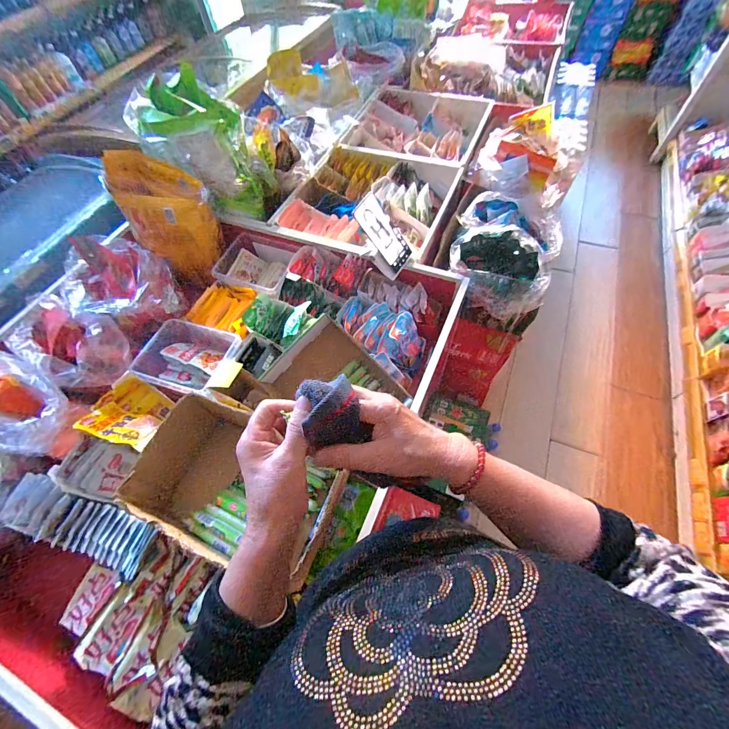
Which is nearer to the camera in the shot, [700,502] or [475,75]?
[700,502]

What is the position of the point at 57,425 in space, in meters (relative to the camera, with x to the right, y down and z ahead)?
(-0.580, 0.115, 0.636)

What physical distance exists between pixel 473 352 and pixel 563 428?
0.66 m

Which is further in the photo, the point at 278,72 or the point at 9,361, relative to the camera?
the point at 278,72

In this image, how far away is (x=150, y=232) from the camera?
84.3cm

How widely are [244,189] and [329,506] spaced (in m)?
0.83

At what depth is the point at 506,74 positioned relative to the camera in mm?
1370

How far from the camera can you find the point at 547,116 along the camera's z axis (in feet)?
3.84

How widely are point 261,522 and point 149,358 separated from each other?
2.251 ft

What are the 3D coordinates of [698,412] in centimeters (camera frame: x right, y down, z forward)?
(125.1, 17.8, 125.8)

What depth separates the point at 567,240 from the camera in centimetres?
200.3

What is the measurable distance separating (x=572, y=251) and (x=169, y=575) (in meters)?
2.25

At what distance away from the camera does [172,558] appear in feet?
1.86

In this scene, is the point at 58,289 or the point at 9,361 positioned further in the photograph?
the point at 58,289

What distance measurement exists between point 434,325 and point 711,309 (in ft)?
4.57

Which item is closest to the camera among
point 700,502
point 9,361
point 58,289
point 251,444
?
point 251,444

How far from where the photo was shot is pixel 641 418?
139.9 centimetres

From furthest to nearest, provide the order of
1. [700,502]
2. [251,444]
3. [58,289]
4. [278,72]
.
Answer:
1. [278,72]
2. [700,502]
3. [58,289]
4. [251,444]

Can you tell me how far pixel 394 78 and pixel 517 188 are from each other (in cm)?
76.8

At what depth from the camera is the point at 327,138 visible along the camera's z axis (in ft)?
3.56

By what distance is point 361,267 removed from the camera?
0.82 m

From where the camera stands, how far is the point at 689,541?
1182 mm

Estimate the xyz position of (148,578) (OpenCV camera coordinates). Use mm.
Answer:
(-360, 357, 561)
